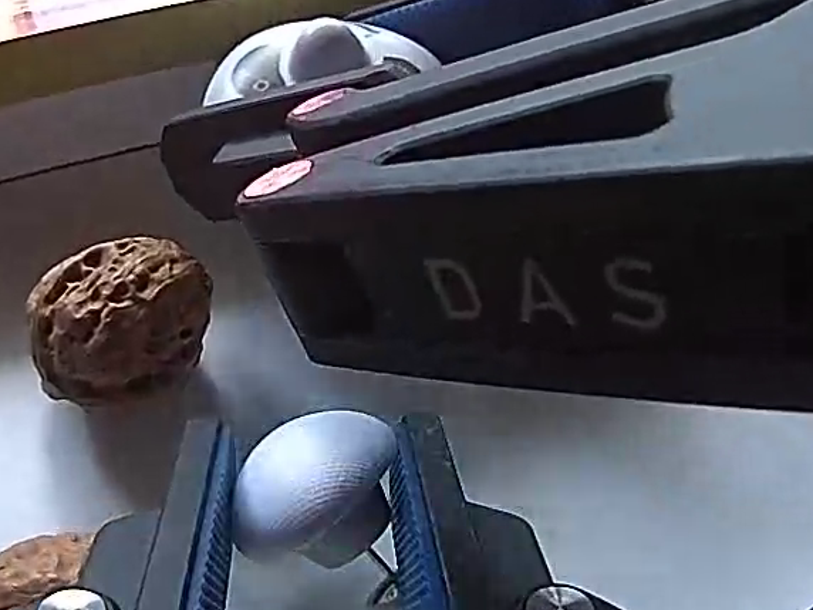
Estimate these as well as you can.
[request] Could you tell me the width of the walnut at pixel (121, 317)?
[reply] 29 mm.
[request] How far is the walnut at pixel (121, 317) from me, looking through this camera?
[reply] 126 mm.
